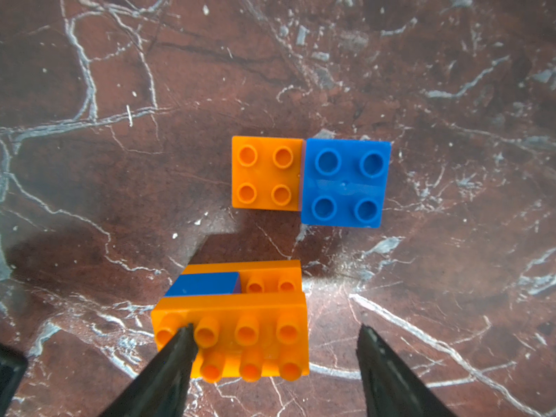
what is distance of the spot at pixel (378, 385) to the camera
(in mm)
About 82 mm
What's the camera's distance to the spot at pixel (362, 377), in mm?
About 92 mm
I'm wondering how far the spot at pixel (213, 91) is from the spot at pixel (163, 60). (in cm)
About 2.6 cm
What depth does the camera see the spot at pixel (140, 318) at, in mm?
About 141 mm
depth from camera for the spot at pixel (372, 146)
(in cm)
About 8.7 cm
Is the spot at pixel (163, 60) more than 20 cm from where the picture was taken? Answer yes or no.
No
